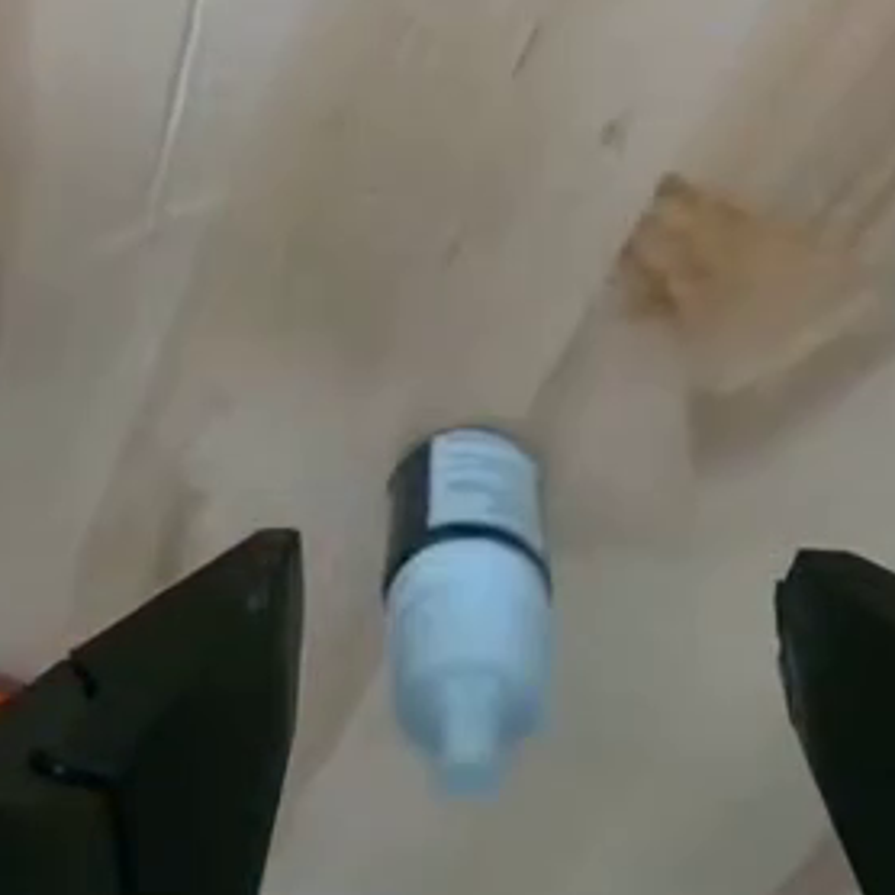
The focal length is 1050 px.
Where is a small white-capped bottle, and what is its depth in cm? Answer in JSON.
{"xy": [465, 577], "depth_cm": 10.8}
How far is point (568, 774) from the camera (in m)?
0.158
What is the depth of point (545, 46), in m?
0.110
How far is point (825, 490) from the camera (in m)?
0.135
